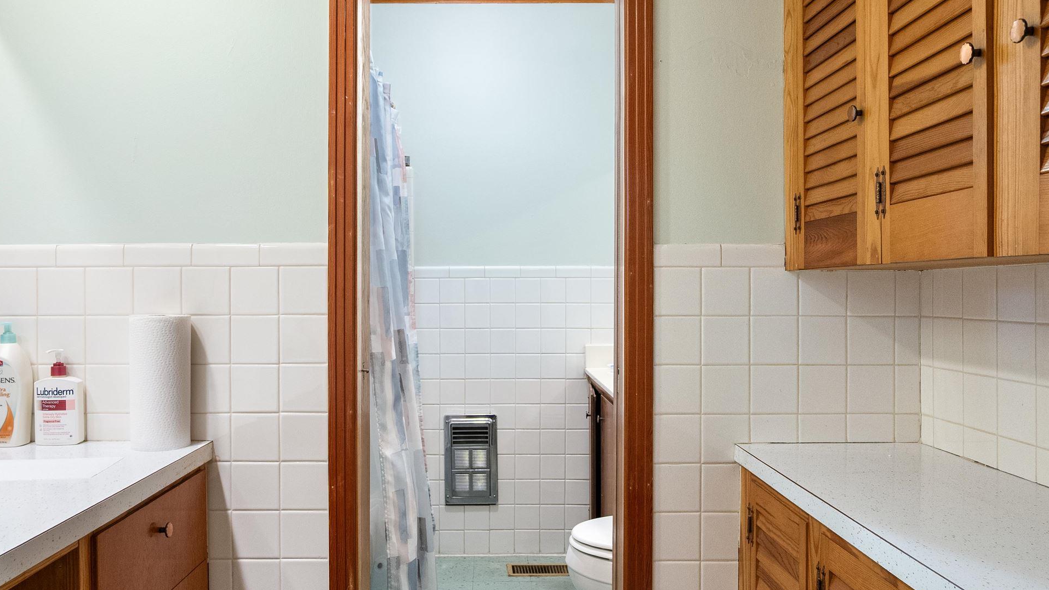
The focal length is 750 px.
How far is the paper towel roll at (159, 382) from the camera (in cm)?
163.0
